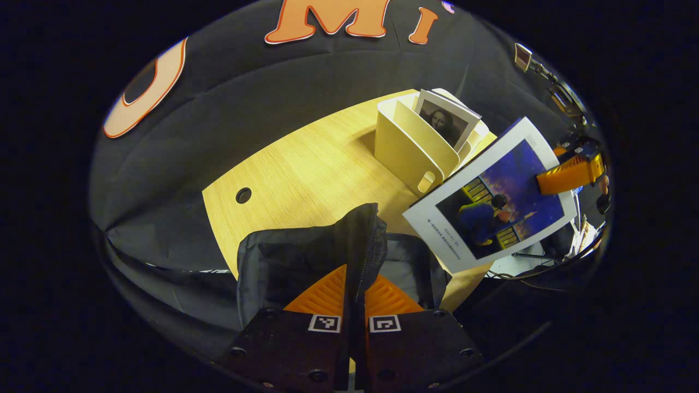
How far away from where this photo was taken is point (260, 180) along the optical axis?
493mm

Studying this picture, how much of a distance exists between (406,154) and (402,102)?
0.561 ft

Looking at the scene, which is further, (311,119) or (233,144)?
(311,119)

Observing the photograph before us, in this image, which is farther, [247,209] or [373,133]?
[373,133]

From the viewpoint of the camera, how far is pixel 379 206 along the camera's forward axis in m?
0.45

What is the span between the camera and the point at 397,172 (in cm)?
47.4

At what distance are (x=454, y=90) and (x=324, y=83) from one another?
2.437 feet

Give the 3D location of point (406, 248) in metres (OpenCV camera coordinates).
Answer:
(0.126, 0.119, 0.355)

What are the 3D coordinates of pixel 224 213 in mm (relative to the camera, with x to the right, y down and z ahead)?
(-383, 45, 439)

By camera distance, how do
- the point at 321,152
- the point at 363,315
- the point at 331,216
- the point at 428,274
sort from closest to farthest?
1. the point at 363,315
2. the point at 428,274
3. the point at 331,216
4. the point at 321,152

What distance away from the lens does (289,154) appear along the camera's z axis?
539 millimetres

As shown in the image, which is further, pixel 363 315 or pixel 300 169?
pixel 300 169

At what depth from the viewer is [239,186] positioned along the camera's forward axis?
0.48 m

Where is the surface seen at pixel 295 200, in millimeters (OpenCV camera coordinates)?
(-143, -1, 457)

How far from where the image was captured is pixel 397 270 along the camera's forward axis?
343 mm

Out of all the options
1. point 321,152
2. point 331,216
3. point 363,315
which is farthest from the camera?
point 321,152

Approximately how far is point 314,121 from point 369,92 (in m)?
0.28

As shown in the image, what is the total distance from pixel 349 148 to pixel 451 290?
56.2cm

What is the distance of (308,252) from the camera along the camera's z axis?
0.34 metres

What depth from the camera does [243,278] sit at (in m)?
0.28

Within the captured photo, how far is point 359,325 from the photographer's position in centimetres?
6.6

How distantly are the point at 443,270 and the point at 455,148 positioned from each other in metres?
0.35

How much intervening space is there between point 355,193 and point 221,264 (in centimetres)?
92.3
